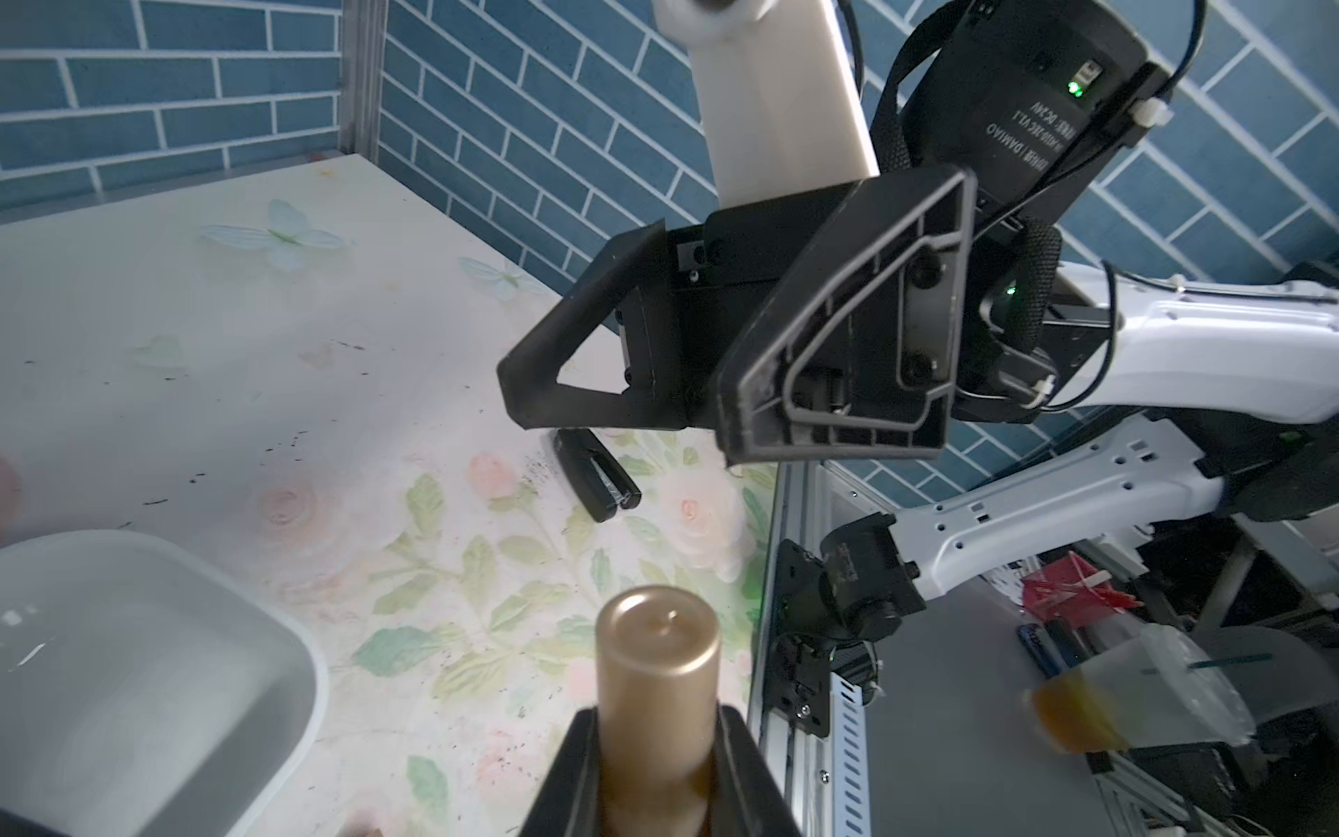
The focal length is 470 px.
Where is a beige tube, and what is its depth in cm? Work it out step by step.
Position in the image: (657, 632)
Opposite edges: (598, 711), (715, 711)
Size in the image = 715 - 598 = 117 px
Real size ~ 1.9 cm
Distance from the camera = focal length * real size / size in the image = 470 * 1.9 / 117 = 7.6 cm
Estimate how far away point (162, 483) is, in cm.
31.1
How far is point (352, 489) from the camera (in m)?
0.37
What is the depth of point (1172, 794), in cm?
59.5
